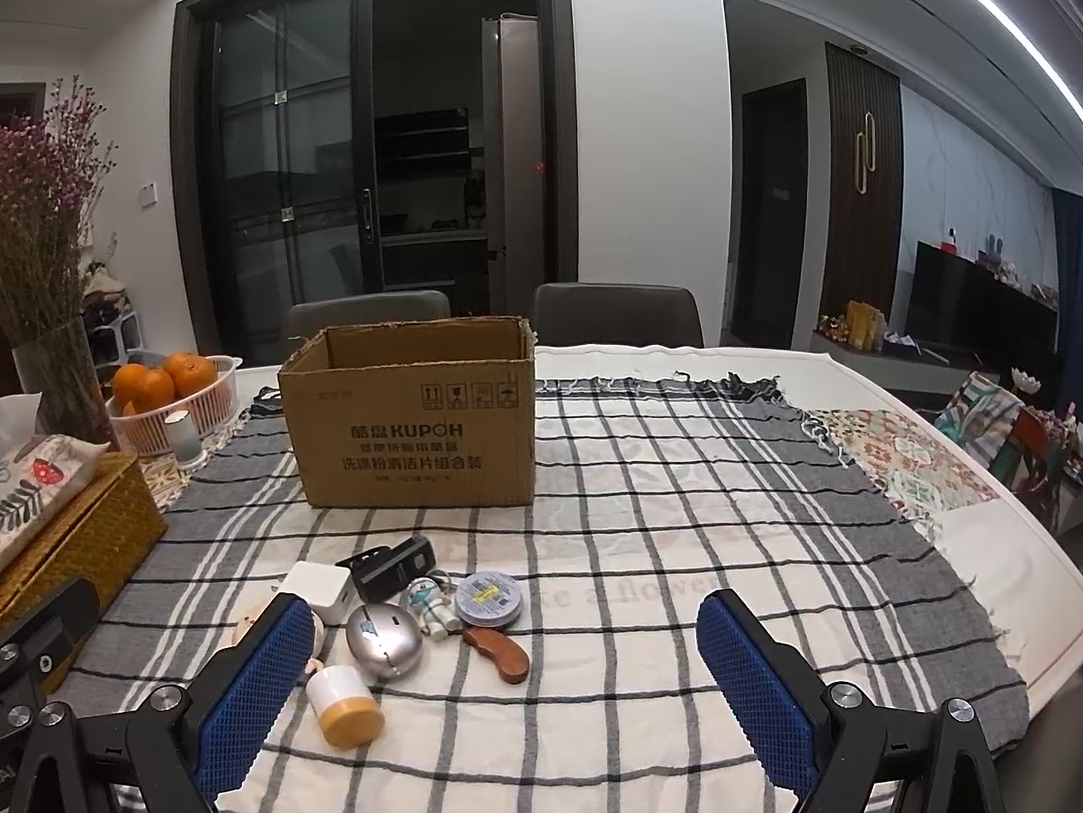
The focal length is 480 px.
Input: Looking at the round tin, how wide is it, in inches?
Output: 2.0 inches
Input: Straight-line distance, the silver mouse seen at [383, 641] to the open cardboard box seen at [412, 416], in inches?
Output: 7.6 inches
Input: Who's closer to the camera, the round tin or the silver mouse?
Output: The silver mouse
